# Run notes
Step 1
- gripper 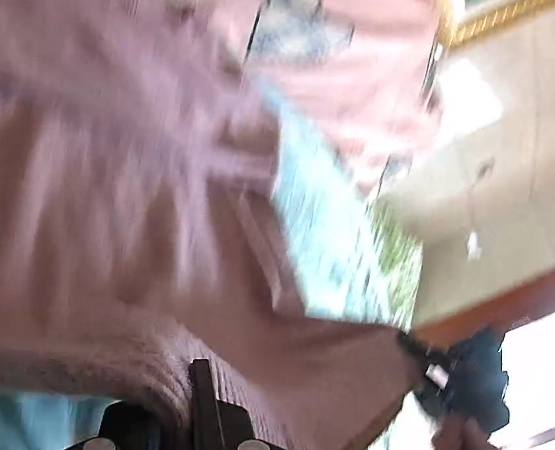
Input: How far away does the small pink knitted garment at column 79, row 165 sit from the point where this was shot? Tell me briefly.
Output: 0.279 meters or so.
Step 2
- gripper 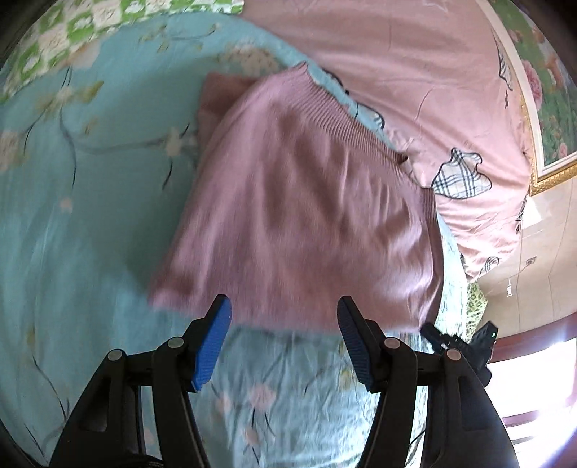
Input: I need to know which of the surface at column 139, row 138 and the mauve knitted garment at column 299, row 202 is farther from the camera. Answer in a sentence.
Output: It's the mauve knitted garment at column 299, row 202.
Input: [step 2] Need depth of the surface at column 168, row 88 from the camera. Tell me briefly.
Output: Around 0.154 meters.
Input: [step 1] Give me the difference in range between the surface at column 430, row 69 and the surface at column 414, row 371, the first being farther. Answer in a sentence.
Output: The gap is 0.524 meters.
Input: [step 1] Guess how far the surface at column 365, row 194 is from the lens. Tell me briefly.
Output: Looks like 1.132 meters.
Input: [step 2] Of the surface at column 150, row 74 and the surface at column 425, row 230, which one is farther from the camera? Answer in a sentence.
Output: The surface at column 425, row 230 sits farther back.
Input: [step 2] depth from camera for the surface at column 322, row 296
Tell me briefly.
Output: Close to 0.199 meters.
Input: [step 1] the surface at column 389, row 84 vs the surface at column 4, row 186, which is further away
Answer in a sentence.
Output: I think the surface at column 389, row 84.
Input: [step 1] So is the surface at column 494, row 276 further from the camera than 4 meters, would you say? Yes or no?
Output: no
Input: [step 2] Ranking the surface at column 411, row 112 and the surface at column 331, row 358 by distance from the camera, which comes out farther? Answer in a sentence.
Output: That's the surface at column 411, row 112.
